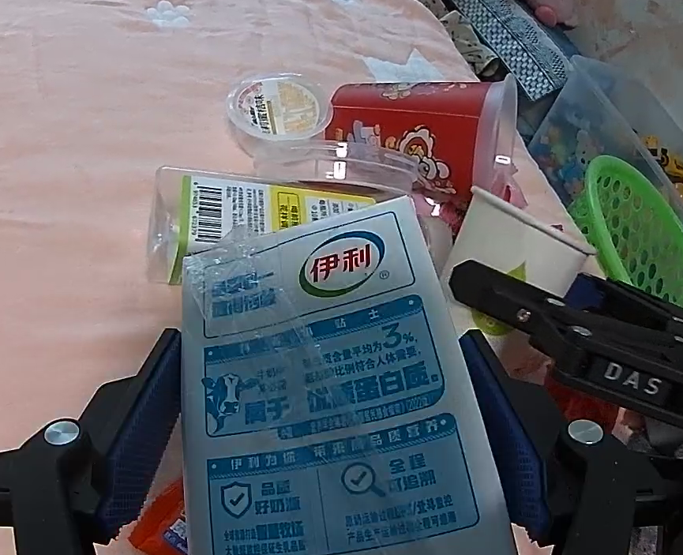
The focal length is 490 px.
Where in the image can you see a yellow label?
[242, 214]

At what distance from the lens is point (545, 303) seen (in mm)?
176

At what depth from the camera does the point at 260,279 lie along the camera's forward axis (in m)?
0.12

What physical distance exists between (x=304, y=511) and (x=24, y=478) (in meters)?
0.05

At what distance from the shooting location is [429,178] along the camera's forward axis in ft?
0.92

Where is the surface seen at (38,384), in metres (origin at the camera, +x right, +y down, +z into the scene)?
(-0.137, 0.054, 0.188)

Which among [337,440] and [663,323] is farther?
[663,323]

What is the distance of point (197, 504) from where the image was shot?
0.09 m

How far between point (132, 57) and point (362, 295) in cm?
30.7

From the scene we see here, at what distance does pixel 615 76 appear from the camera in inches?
37.90

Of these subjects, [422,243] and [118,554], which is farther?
[118,554]

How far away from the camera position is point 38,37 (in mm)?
287

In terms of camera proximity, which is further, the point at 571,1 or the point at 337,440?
the point at 571,1

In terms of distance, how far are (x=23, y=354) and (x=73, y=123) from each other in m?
0.15

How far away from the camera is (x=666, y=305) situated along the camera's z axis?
207 millimetres

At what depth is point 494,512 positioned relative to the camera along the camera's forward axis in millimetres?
77

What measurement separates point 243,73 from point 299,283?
28.7cm

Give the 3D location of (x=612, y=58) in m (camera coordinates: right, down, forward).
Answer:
(0.717, -0.542, 1.028)

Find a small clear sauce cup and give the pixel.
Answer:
[278,111]
